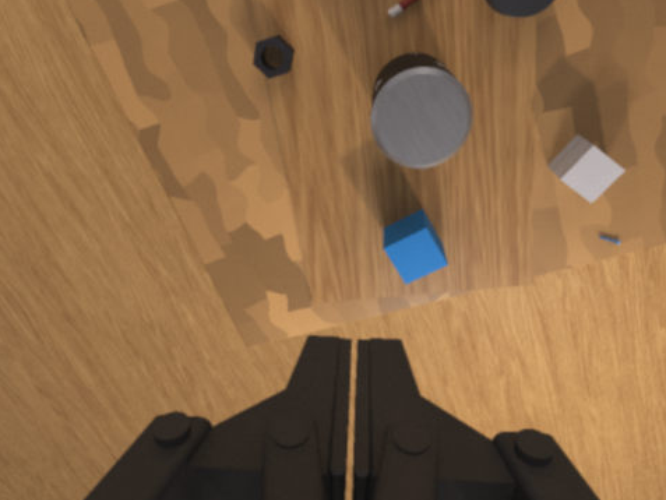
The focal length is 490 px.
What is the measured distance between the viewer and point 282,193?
50.7cm

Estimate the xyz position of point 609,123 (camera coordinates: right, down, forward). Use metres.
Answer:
(0.257, -0.117, 0.446)

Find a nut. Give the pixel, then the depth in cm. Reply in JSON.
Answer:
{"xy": [261, 56], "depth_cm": 43.2}

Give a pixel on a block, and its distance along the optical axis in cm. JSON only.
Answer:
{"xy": [413, 246], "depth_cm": 46.8}

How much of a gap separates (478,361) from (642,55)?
1.085 metres

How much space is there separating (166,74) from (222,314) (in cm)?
99.6

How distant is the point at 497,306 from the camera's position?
1292 mm

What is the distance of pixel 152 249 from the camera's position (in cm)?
130.4

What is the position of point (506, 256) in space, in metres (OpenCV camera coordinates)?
(0.183, 0.006, 0.515)

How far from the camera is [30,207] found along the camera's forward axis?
1.278 metres

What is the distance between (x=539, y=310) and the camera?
1.287 m

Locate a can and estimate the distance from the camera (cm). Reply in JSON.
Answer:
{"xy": [419, 111], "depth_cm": 34.6}

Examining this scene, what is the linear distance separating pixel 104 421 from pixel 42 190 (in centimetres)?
79.1

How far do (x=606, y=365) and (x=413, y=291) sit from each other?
1078 millimetres

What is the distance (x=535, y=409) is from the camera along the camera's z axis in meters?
1.444

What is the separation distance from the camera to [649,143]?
450 mm

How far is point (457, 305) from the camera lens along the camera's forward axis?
130.1 centimetres
